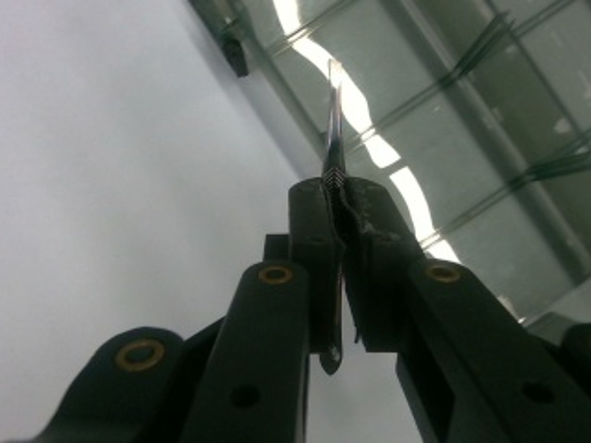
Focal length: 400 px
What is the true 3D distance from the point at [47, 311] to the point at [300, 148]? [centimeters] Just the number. 12.5
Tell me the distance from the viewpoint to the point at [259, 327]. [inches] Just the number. 2.4
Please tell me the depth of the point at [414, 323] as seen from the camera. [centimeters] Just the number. 7.2
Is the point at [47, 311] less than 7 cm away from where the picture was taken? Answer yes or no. no
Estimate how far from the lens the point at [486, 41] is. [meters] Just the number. 0.153
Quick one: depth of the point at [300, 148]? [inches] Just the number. 6.3
